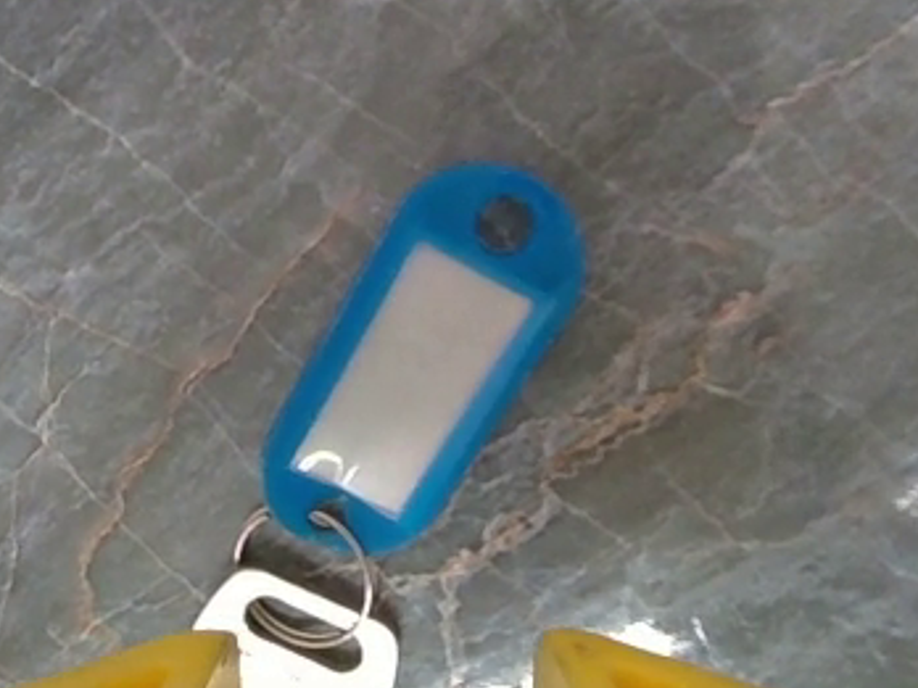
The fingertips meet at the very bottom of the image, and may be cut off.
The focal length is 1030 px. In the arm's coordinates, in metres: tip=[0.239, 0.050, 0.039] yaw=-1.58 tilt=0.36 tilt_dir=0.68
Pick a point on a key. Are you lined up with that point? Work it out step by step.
Key: pixel (296, 636)
Where the gripper would land: (444, 552)
Gap right in the image ~ -0.018 m
Gap up in the image ~ -0.012 m
Image right, in the arm's axes = (cos(yaw), sin(yaw)) = (cos(-1.58), sin(-1.58)) = (-0.009, -1.000)
Image up, in the arm's axes = (-sin(yaw), cos(yaw)) = (1.000, -0.009)
Move = gap right * image right + gap up * image up = -0.018 * (-0.009, -1.000) + (-0.012) * (1.000, -0.009) = (-0.012, 0.018) m
Goal = tip + move = (0.239, 0.050) + (-0.012, 0.018) = (0.227, 0.068) m
Distance to move = sqrt((-0.012)**2 + 0.018**2) = 0.022 m
Lined up (within 0.02 m)? 0.022 >= 0.02, so no
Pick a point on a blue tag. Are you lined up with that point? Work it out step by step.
Blue tag: pixel (423, 346)
Where the gripper would land: (444, 552)
Gap right in the image ~ -0.001 m
Gap up in the image ~ 0.025 m
Image right, in the arm's axes = (cos(yaw), sin(yaw)) = (cos(-1.58), sin(-1.58)) = (-0.009, -1.000)
Image up, in the arm's axes = (-sin(yaw), cos(yaw)) = (1.000, -0.009)
Move = gap right * image right + gap up * image up = -0.001 * (-0.009, -1.000) + 0.025 * (1.000, -0.009) = (0.025, 0.001) m
Goal = tip + move = (0.239, 0.050) + (0.025, 0.001) = (0.264, 0.051) m
Distance to move = sqrt(0.025**2 + 0.001**2) = 0.025 m
Lined up (within 0.02 m)? 0.025 >= 0.02, so no
